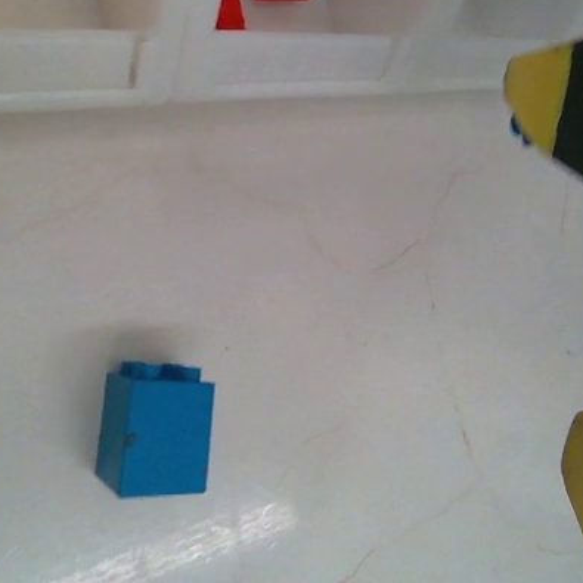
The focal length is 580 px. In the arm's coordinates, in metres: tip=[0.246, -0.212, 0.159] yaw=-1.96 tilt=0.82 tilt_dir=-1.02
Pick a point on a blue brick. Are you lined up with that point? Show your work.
Blue brick: pixel (160, 405)
Going straight down, the gripper lands at: (65, 384)
Offset right in the image ≈ 0.025 m
Offset up in the image ≈ -0.006 m
Image right, in the arm's axes = (cos(yaw), sin(yaw)) = (cos(-1.96), sin(-1.96)) = (-0.379, -0.925)
Image up, in the arm's axes = (-sin(yaw), cos(yaw)) = (0.925, -0.379)
Move = offset right · image right + offset up · image up = 0.025 · (-0.379, -0.925) + (-0.006) · (0.925, -0.379) = (-0.015, -0.021) m
Goal = tip + move = (0.246, -0.212) + (-0.015, -0.021) = (0.231, -0.233) m
Length of the move = √((-0.015)² + (-0.021)²) = 0.026 m
Lined up (within 0.02 m)? 0.026 ≥ 0.02, so no
